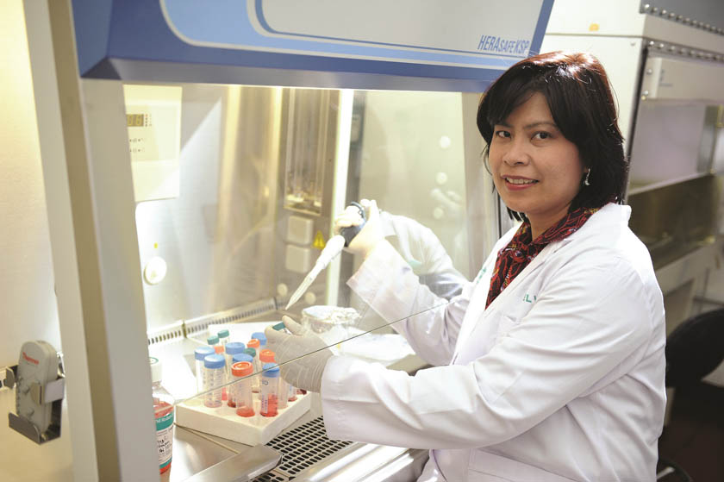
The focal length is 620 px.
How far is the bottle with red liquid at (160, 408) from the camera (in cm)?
121.5
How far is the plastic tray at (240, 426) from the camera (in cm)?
139.6
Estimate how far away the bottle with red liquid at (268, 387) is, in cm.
143.2
